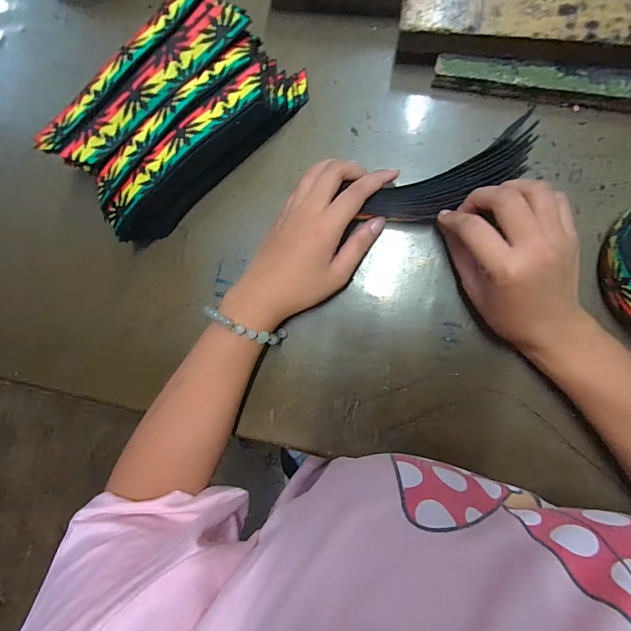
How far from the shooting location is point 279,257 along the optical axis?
0.936 ft

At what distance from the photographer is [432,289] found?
1.016 feet

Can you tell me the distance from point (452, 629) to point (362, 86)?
375 mm

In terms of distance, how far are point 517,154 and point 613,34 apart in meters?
0.096

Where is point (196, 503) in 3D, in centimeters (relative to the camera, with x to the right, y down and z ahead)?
(-9.1, 14.3, 28.3)

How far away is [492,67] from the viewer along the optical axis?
0.286 m

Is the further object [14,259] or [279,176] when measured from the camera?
[14,259]

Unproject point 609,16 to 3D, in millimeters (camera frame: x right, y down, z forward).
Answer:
(210, -213, 253)

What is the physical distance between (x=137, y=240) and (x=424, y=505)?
0.998 feet

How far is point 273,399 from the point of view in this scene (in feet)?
1.089

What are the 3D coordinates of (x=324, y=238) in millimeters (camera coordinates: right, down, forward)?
(7, -58, 273)

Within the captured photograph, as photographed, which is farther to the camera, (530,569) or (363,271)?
(363,271)

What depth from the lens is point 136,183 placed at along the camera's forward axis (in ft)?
0.958

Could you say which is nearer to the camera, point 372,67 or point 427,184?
point 427,184

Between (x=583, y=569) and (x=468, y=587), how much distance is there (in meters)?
0.064

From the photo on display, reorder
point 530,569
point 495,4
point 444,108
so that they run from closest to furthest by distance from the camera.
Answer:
point 530,569
point 495,4
point 444,108

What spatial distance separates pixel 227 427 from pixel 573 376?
26.7cm

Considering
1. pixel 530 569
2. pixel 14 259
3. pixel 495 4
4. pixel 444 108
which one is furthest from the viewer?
pixel 14 259

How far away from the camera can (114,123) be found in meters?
0.288

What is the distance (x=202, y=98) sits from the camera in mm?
283

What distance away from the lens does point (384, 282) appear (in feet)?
1.040

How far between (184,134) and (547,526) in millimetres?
361

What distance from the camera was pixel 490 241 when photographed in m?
0.238
